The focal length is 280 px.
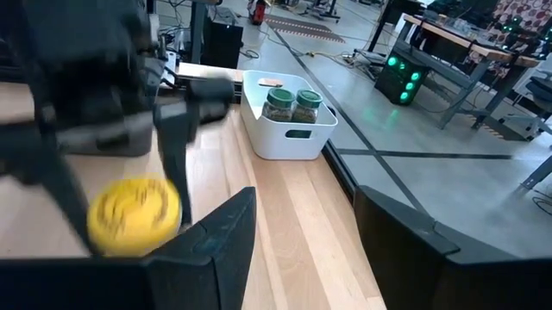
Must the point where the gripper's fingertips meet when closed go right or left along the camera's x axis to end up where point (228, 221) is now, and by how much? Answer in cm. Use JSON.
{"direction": "left", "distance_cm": 2.3}

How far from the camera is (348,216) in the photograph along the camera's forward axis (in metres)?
0.42

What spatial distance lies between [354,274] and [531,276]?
340 millimetres

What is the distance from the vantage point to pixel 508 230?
1930 millimetres

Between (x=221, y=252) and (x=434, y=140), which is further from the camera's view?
(x=434, y=140)

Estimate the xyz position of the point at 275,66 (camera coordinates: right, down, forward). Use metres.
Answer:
(0.003, -1.080, 3.377)

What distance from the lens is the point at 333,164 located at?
1.674 feet

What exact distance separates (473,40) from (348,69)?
5.069 ft

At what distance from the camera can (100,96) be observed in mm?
175

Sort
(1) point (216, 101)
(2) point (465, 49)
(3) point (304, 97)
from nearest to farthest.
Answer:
(1) point (216, 101) → (3) point (304, 97) → (2) point (465, 49)

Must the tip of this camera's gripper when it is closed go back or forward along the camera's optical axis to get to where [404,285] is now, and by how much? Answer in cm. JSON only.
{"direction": "back", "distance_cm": 3.7}

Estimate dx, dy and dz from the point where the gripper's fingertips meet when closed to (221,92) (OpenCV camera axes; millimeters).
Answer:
(-50, -65, 96)

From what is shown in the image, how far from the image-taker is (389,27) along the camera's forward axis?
4.66 meters

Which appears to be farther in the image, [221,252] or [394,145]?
[394,145]

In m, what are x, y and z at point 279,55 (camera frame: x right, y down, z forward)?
(0.061, -1.359, 3.776)

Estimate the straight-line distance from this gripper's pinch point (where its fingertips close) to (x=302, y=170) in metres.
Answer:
0.38

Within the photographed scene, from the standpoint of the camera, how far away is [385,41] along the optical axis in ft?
15.42

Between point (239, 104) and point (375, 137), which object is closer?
point (239, 104)

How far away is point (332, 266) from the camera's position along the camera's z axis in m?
0.35

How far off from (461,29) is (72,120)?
397.5 centimetres

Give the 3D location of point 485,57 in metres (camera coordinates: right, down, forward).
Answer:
(2.071, -0.981, 2.747)

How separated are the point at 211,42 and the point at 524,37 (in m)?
3.20

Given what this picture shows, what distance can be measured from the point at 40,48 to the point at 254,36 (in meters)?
4.41

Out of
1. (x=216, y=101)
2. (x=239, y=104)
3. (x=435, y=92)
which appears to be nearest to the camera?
(x=216, y=101)

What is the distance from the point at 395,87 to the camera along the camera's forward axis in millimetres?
3401

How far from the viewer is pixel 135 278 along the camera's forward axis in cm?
3.6

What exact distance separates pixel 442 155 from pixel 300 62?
2099 millimetres
